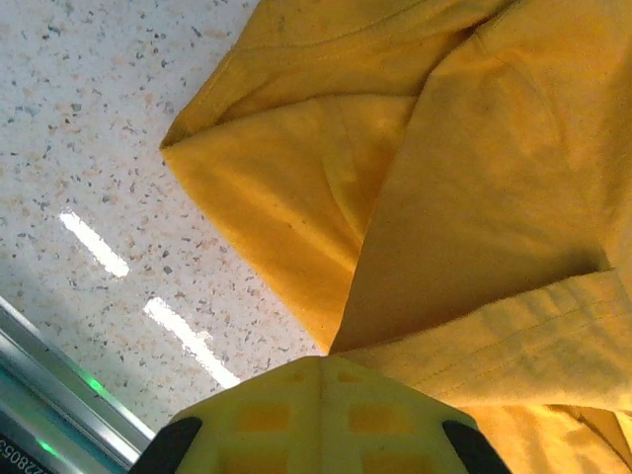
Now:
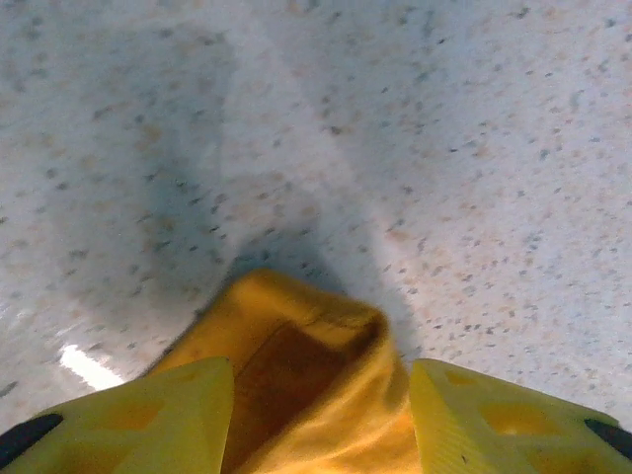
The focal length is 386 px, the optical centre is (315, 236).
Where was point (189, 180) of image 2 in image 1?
out of view
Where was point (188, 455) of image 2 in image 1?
on the gripper
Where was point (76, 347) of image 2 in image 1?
out of view
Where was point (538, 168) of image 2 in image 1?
out of view
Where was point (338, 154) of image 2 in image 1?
out of view
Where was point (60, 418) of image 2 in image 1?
on the gripper
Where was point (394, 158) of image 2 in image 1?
out of view
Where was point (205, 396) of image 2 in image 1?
on the gripper
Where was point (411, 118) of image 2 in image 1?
out of view
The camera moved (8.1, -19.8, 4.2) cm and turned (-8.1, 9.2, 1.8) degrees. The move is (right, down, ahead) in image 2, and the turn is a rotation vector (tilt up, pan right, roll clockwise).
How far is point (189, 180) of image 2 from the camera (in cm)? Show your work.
Match in image 1: out of view, so can't triangulate
Depth ≈ 9.3 cm
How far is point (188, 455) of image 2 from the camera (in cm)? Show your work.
Match in image 1: it moves with the camera, so can't triangulate
Depth ≈ 6.5 cm
